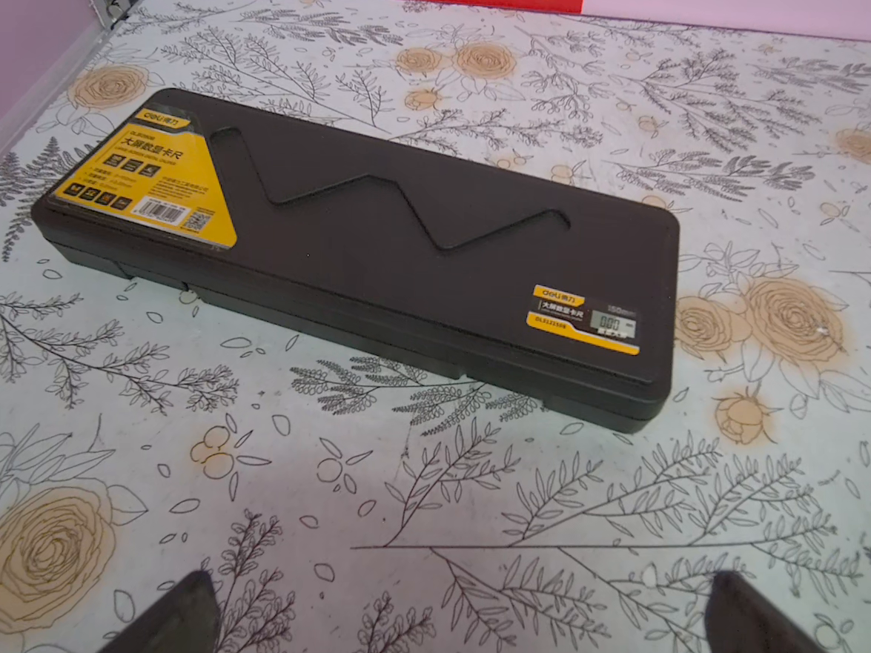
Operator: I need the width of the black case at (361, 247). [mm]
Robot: ~87 mm
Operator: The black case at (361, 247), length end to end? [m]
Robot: ~0.24 m
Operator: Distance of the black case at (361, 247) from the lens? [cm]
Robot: ~19 cm
